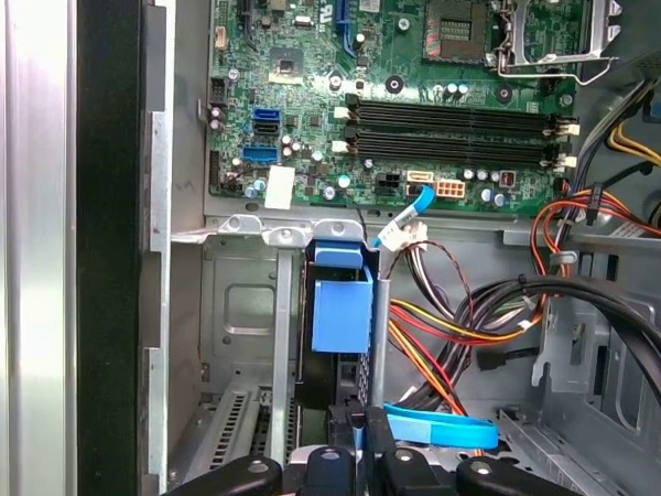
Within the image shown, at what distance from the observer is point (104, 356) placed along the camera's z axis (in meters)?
0.136

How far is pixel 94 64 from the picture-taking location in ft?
0.426

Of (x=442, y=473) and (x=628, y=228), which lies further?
(x=628, y=228)

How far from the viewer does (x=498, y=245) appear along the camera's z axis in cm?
31.4

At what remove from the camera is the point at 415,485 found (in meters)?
0.094

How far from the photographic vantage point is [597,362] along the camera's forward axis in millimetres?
316

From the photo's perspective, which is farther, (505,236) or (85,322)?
(505,236)

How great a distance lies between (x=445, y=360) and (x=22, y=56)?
339 millimetres

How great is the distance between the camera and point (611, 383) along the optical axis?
309 mm

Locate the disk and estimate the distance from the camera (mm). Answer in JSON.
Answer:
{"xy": [340, 308], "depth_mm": 157}

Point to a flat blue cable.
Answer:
(441, 432)

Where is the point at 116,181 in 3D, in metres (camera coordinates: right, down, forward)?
(-0.065, -0.020, 0.133)

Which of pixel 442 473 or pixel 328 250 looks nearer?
pixel 442 473

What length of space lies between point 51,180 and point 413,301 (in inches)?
10.51

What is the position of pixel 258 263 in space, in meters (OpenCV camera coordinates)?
(-0.051, 0.011, 0.308)

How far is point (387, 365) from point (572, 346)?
0.400 ft

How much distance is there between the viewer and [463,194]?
28.7 cm

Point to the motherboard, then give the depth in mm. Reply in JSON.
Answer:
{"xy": [419, 98], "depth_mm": 293}

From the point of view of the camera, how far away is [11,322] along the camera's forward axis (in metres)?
0.305

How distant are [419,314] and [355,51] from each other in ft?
0.580
